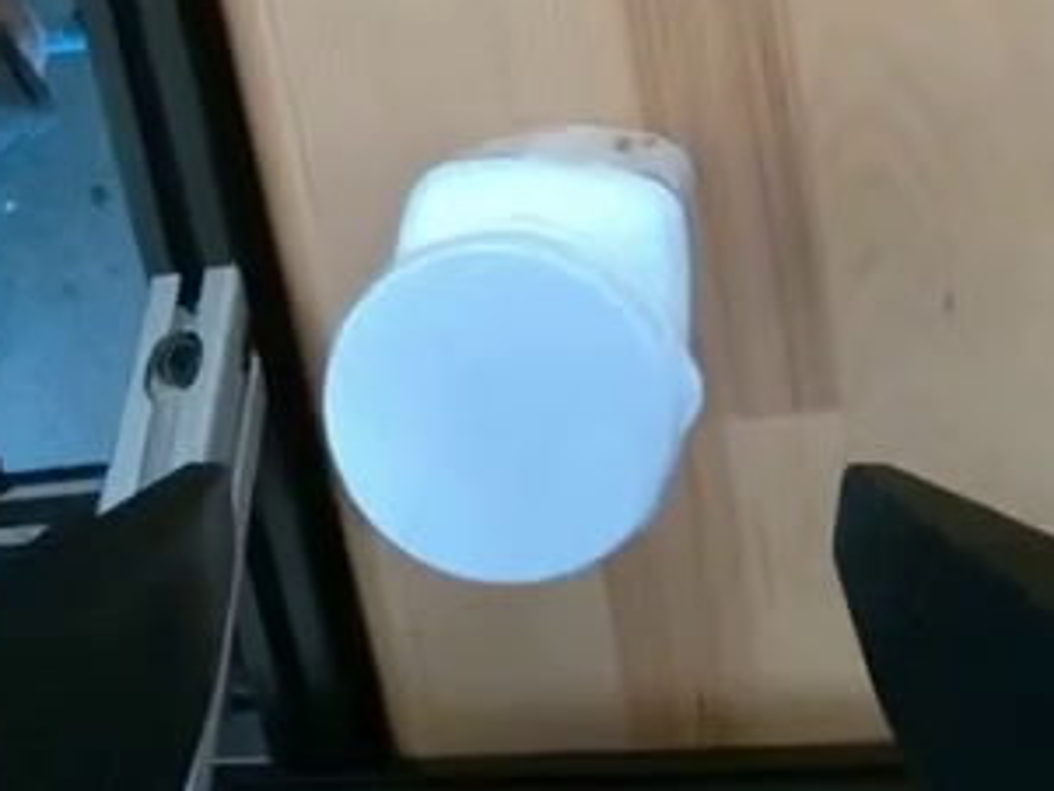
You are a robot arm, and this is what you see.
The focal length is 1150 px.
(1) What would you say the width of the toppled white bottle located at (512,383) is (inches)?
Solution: I'd put it at 1.5 inches.
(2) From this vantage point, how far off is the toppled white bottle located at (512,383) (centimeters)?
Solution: Approximately 12.0 centimeters.
